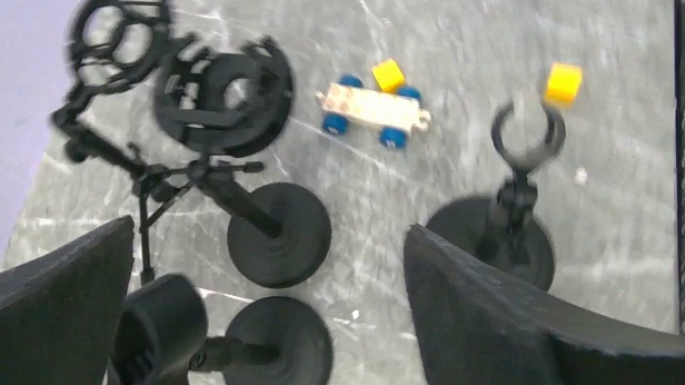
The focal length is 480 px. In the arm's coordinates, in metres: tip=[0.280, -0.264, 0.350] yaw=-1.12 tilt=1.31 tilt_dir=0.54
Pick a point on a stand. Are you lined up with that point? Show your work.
Stand: at (280, 225)
Going straight down, the gripper lands at: (390, 334)
Error right in the image ≈ -0.099 m
Error up in the image ≈ 0.105 m
Image right, in the arm's axes = (cos(yaw), sin(yaw)) = (cos(-1.12), sin(-1.12)) = (0.436, -0.900)
Image up, in the arm's axes = (-sin(yaw), cos(yaw)) = (0.900, 0.436)
Move = error right * image right + error up * image up = -0.099 * (0.436, -0.900) + 0.105 * (0.900, 0.436) = (0.051, 0.135) m
Target = tip + move = (0.280, -0.264) + (0.051, 0.135) = (0.331, -0.129) m
Distance to move = sqrt(0.051^2 + 0.135^2) = 0.144 m
Lined up (within 0.02 m)? 0.144 >= 0.02, so no
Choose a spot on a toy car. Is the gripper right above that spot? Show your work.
Toy car: at (353, 105)
Going straight down, the gripper lands at: (390, 334)
Error right in the image ≈ -0.019 m
Error up in the image ≈ 0.225 m
Image right, in the arm's axes = (cos(yaw), sin(yaw)) = (cos(-1.12), sin(-1.12)) = (0.436, -0.900)
Image up, in the arm's axes = (-sin(yaw), cos(yaw)) = (0.900, 0.436)
Move = error right * image right + error up * image up = -0.019 * (0.436, -0.900) + 0.225 * (0.900, 0.436) = (0.194, 0.115) m
Target = tip + move = (0.280, -0.264) + (0.194, 0.115) = (0.474, -0.149) m
Distance to move = sqrt(0.194^2 + 0.115^2) = 0.226 m
Lined up (within 0.02 m)? 0.226 >= 0.02, so no
